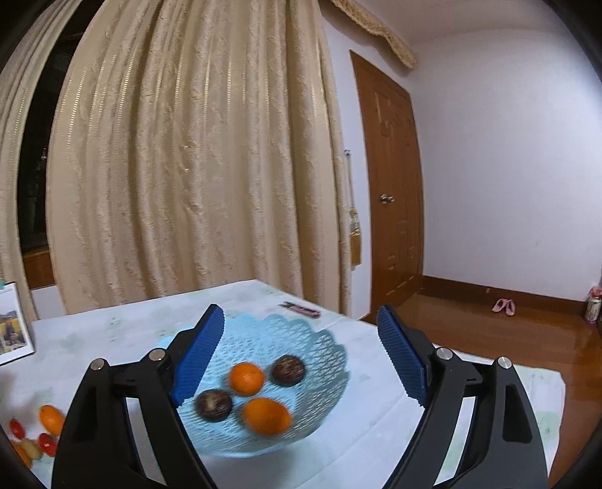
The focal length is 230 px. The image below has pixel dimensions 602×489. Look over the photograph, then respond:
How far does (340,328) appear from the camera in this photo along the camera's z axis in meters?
0.352

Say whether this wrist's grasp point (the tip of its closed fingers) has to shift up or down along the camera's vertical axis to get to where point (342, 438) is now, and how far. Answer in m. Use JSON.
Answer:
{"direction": "down", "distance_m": 0.132}

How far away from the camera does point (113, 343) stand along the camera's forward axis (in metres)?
0.283

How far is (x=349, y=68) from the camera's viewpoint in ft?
4.188

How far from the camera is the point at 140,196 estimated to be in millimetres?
525

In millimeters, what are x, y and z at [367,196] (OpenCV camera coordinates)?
(439, -320, 1420)

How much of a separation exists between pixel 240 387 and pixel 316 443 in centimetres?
9.5

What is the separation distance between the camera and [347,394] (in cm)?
20.7

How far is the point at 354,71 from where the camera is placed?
4.297ft

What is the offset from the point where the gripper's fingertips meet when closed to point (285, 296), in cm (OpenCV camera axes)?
(-3.1, 7.3, 37.3)

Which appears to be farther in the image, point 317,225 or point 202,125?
point 317,225

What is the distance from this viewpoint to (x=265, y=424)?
0.149 metres

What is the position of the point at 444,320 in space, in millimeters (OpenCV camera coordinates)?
(1211, 612, 1583)

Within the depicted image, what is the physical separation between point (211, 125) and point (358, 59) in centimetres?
144.3

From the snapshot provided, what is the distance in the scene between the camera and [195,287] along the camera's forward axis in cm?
70.6

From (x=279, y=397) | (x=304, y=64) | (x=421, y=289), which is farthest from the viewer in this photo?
(x=421, y=289)

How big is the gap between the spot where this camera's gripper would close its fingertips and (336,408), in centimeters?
14.3

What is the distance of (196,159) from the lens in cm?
61.7

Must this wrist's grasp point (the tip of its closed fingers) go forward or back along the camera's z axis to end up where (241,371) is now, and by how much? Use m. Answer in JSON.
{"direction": "forward", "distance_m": 0.079}

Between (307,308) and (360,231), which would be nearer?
(307,308)

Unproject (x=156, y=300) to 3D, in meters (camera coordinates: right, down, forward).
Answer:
(-0.319, 0.121, 0.440)

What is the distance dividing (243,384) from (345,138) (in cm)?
136.1

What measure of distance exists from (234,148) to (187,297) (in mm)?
565

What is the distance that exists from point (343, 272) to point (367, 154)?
2.819ft

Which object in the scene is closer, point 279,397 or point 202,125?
point 279,397

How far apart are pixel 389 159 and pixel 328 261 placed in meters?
1.114

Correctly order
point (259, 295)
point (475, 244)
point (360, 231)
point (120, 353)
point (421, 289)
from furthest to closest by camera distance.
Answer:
point (421, 289) > point (475, 244) > point (360, 231) > point (259, 295) > point (120, 353)
